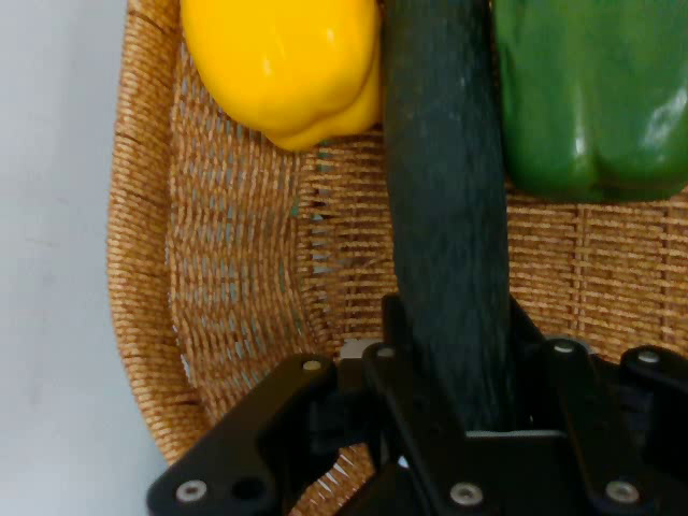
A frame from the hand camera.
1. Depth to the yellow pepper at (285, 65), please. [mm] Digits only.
221
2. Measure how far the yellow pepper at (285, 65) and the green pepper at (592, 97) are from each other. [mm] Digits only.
99
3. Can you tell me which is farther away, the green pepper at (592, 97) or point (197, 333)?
point (197, 333)
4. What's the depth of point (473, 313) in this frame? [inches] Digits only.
6.2
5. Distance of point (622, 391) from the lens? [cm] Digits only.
14.5
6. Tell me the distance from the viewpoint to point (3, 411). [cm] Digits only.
33.5
